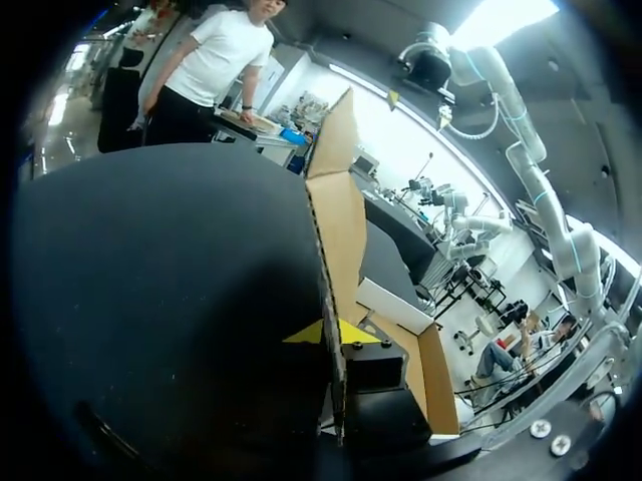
> Does the gap between the lens and pixel x=202, y=390 exceed 0.05 m?
A: Yes
B: No
A
> How far away does pixel x=406, y=309 sit from the point where this was shot?
A: 0.29 m
B: 0.44 m
A
> Please tell me the depth of pixel x=421, y=169 as seen from the camera.
A: 0.46 m
B: 0.94 m
C: 3.93 m
D: 1.92 m
C
> Please estimate how far pixel x=202, y=390 lies from pixel x=505, y=254.
A: 19.80 m
B: 35.44 m
C: 11.06 m
D: 6.18 m
D
> Tell me how far into the scene pixel x=510, y=291 sits, measured from the camera.
A: 4.09 m
B: 1.91 m
A
> distance pixel x=501, y=187 and pixel x=510, y=291
A: 1.32 m
B: 0.62 m
C: 2.78 m
C
> How far back from the lens is pixel x=334, y=93?
A: 3.73 m
B: 1.77 m
A
> Which one is deeper in the image, pixel x=505, y=254 or pixel x=501, y=187?
A: pixel x=505, y=254
B: pixel x=501, y=187
A
